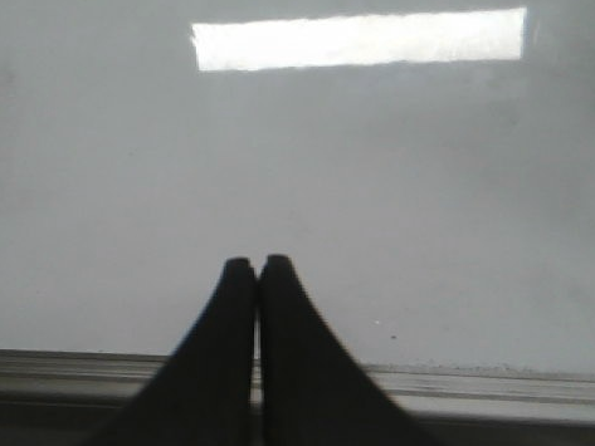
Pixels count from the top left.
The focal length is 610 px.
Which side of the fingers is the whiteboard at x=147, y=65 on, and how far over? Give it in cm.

The side offset from the fingertips to the whiteboard at x=147, y=65 works out to 5.7 cm left.

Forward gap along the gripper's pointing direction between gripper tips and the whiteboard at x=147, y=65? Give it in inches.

Along the gripper's pointing direction, the whiteboard at x=147, y=65 lies ahead of the fingertips by 8.4 in.

